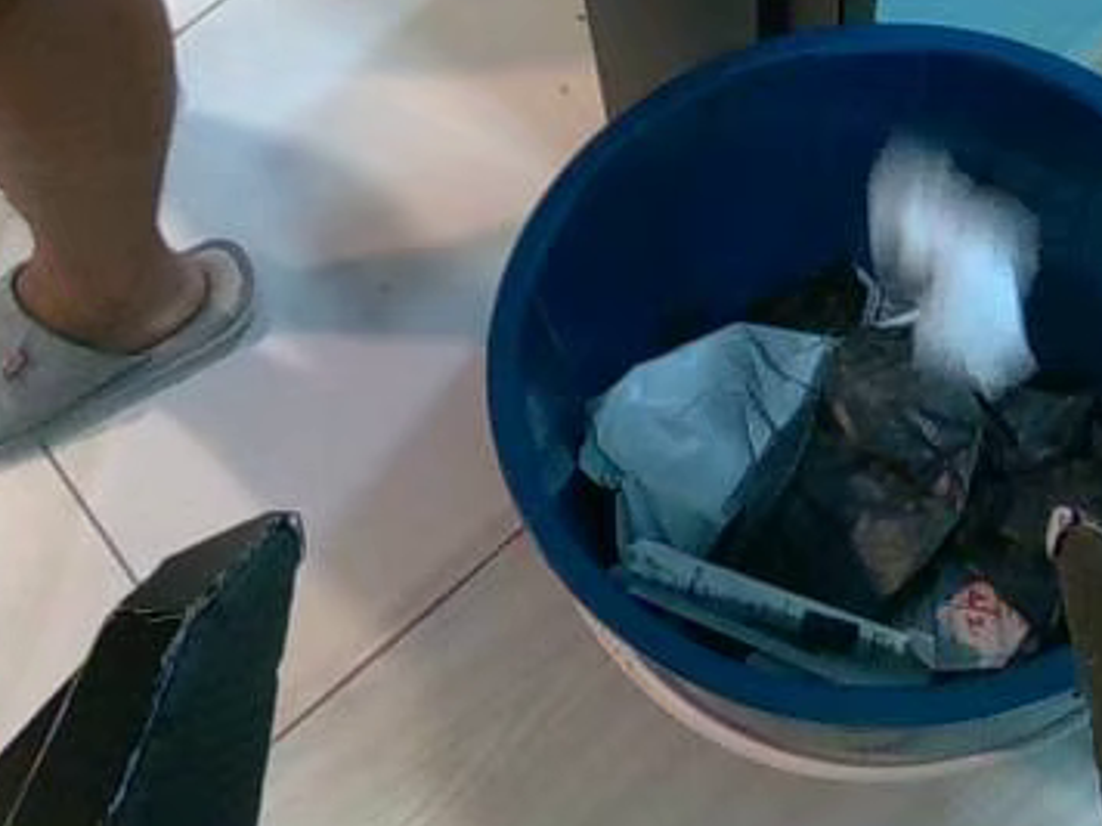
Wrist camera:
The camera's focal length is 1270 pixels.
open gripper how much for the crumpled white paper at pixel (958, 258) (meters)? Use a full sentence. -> The crumpled white paper at pixel (958, 258) is approximately 0.078 m in width.
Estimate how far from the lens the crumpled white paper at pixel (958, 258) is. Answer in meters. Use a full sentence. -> The depth at the crumpled white paper at pixel (958, 258) is 0.575 m.
